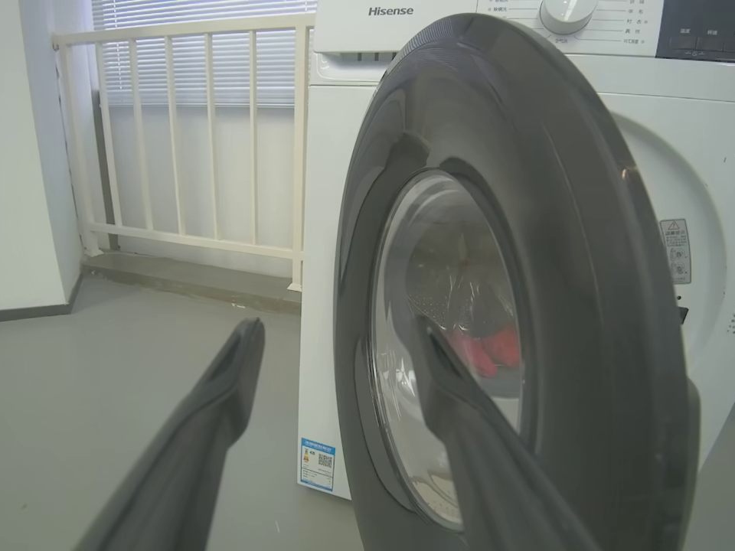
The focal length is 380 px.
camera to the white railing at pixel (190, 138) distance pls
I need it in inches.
Estimated at 54 in.
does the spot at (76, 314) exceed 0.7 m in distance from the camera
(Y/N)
Y
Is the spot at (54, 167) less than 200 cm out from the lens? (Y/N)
Y
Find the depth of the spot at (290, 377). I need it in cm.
Close to 103 cm.
